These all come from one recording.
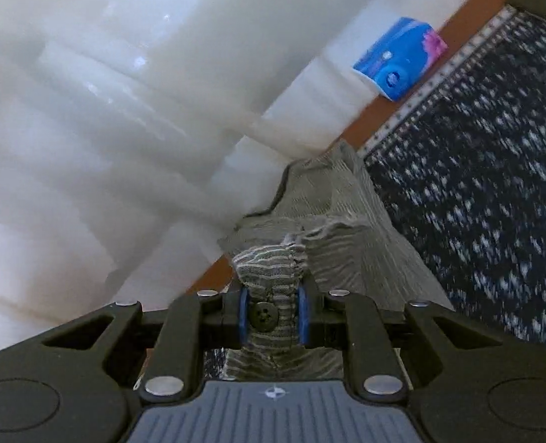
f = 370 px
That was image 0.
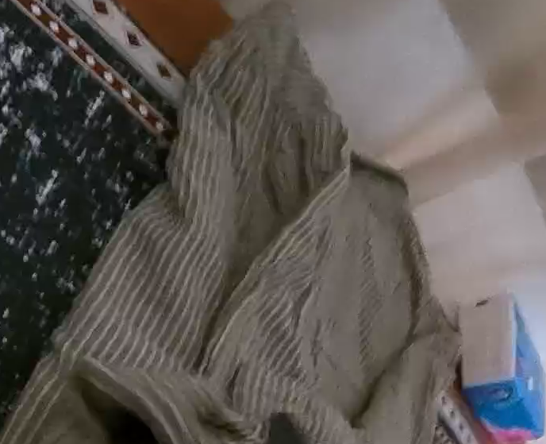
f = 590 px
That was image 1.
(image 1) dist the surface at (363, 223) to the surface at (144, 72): 6.5 in
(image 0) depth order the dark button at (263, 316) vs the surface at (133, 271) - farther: The surface at (133, 271)
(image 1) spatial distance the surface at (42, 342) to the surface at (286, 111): 6.4 in
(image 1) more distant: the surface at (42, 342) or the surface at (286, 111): The surface at (286, 111)
